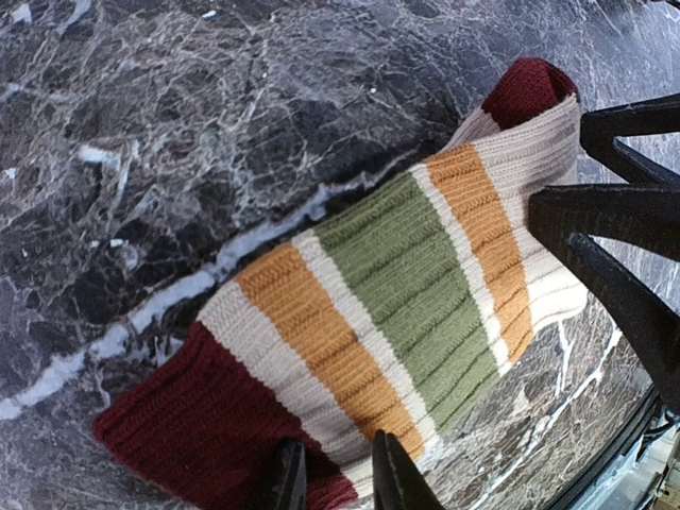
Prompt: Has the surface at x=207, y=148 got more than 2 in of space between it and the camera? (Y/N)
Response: Y.

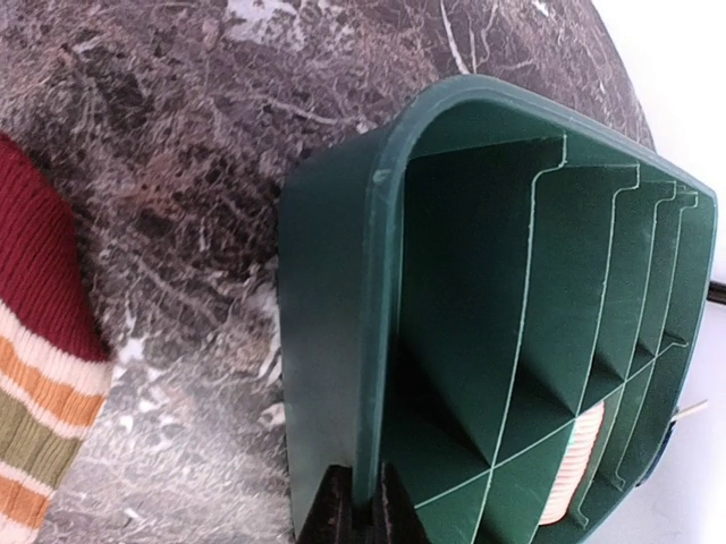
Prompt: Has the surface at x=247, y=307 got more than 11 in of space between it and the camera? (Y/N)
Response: N.

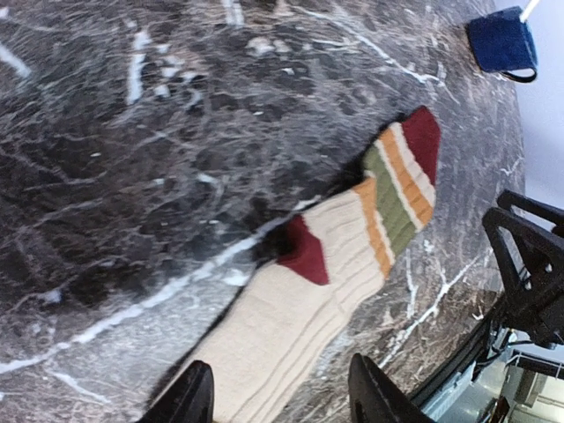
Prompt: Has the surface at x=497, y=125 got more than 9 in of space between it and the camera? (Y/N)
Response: Y.

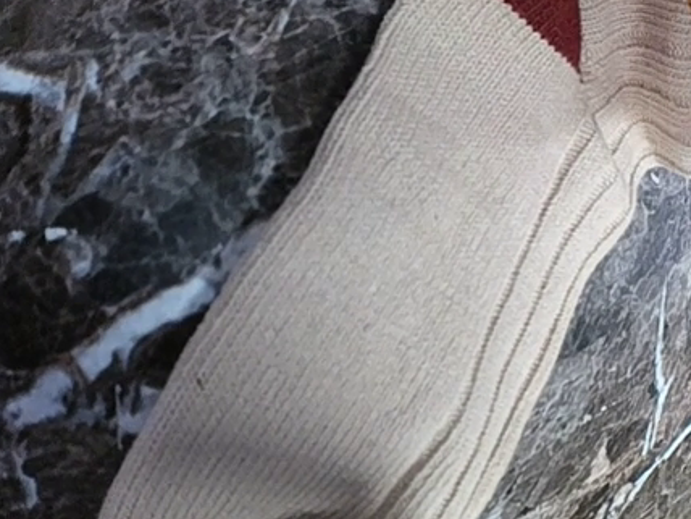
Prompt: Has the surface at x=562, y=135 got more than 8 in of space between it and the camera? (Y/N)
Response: N.

